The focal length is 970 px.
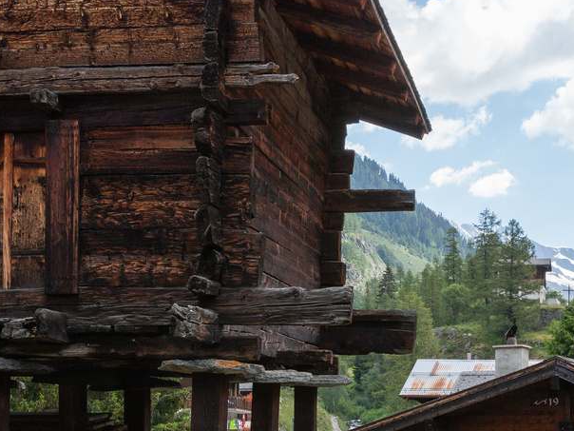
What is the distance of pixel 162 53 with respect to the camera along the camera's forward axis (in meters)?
9.72

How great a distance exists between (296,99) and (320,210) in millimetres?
2255

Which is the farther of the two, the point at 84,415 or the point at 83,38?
the point at 84,415

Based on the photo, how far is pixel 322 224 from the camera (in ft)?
44.6

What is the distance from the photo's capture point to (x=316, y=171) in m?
13.2

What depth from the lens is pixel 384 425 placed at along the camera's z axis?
24183 millimetres

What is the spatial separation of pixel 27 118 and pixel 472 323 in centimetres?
7199

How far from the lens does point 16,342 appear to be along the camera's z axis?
9.58 metres

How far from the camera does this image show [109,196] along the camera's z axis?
9776 mm

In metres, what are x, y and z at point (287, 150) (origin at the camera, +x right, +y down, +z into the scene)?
(0.00, -0.75, 11.40)

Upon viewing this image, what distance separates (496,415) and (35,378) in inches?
585

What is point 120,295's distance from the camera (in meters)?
9.64

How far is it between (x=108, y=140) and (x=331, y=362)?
13.5 feet

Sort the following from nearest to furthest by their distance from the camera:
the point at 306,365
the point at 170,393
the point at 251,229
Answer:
the point at 251,229, the point at 306,365, the point at 170,393

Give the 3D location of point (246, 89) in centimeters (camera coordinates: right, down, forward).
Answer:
(-40, -123, 963)

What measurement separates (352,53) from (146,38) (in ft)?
10.6

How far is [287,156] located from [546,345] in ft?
185

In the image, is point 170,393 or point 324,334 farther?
point 170,393

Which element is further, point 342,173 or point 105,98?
point 342,173

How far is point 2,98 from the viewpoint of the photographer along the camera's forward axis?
394 inches

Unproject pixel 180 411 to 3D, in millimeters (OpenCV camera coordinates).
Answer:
(-3463, 6334, 31003)

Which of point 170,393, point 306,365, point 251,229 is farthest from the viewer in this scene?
point 170,393

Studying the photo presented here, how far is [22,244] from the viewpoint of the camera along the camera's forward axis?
9873mm
